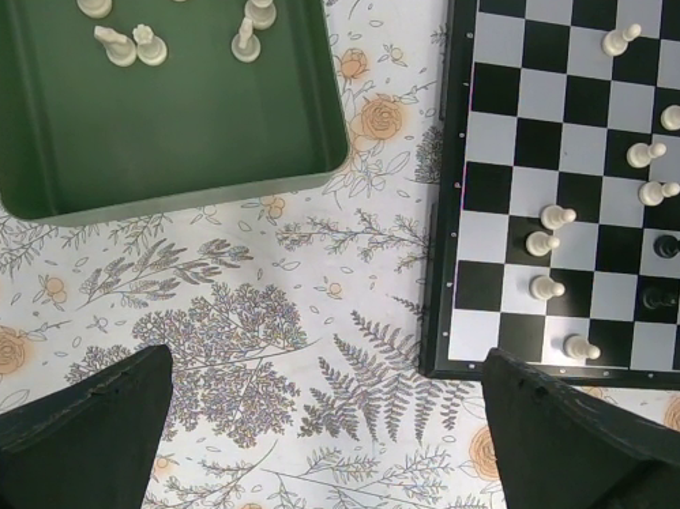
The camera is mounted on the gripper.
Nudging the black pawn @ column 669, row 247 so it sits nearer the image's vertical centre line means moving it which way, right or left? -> Left.
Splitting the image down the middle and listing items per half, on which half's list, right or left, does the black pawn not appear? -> Left.
